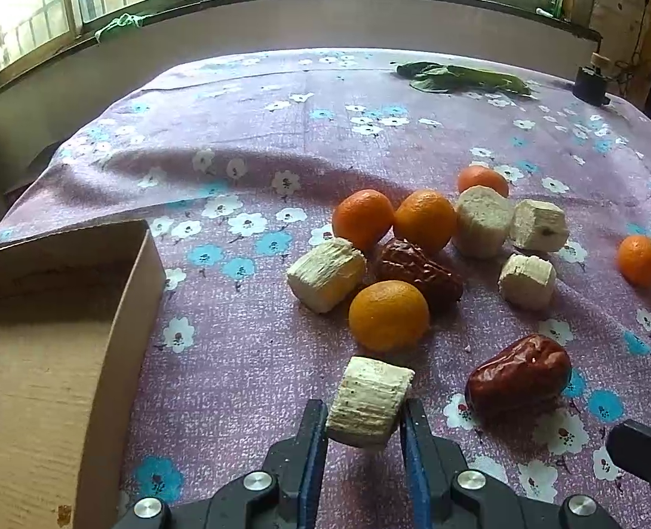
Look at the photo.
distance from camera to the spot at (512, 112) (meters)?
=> 0.374 meters
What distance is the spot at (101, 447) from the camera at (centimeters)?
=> 10.7 centimeters
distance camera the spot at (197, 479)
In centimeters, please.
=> 12.2 centimeters
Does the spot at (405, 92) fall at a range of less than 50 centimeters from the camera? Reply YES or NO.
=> YES
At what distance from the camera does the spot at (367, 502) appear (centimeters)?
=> 11.3 centimeters
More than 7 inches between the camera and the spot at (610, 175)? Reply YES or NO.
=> YES
